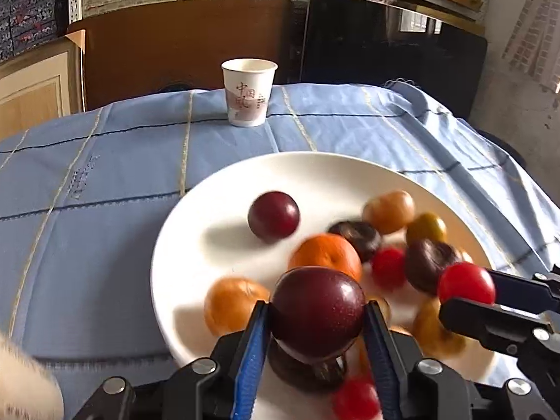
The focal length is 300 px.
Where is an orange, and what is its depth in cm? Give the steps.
Location: (332, 251)
Opposite edges: (296, 249), (360, 260)
Size in pixels = sqrt((360 - 296)^2 + (260 - 249)^2) = 65 px
True size: about 4.1 cm
Distance = focal length * true size / size in pixels = 300 * 4.1 / 65 = 18.9 cm
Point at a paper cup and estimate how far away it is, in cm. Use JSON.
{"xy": [247, 77], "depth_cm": 33.3}
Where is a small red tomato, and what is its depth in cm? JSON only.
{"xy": [466, 280], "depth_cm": 13.1}
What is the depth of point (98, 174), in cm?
27.8
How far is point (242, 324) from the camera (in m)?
0.15
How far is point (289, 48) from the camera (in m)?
1.04
